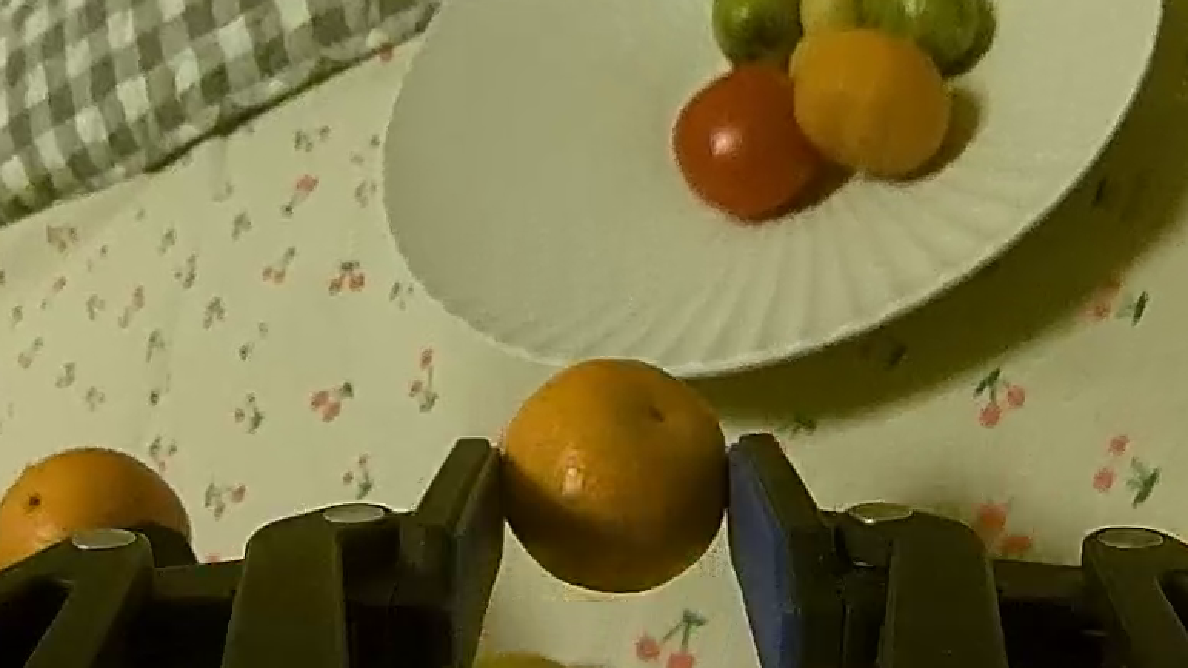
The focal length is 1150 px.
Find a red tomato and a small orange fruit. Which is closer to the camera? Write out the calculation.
Red tomato: pixel (747, 139), depth ≈ 26.8 cm
Small orange fruit: pixel (868, 97), depth ≈ 24.3 cm
Comparison: 24.3 < 26.8
Closer: small orange fruit
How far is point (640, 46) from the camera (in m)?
0.334
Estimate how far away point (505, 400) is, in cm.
28.8
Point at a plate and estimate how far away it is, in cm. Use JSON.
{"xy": [551, 46], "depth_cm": 33.6}
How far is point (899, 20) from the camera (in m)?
0.268
